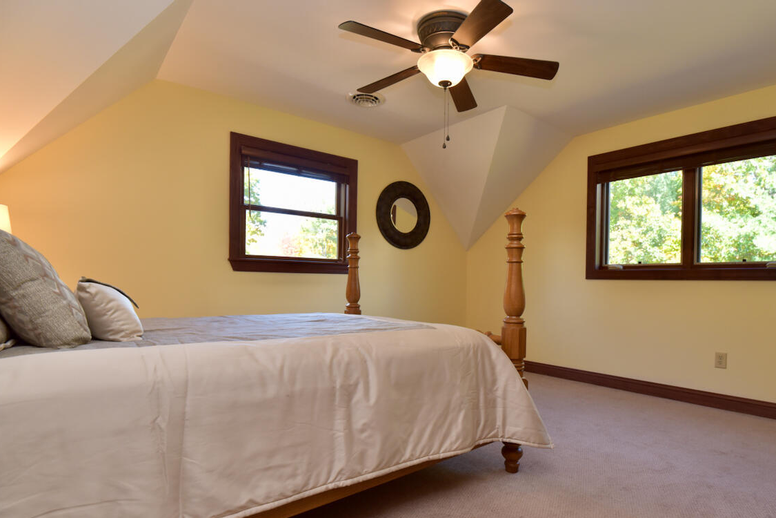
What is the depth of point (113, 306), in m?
1.340
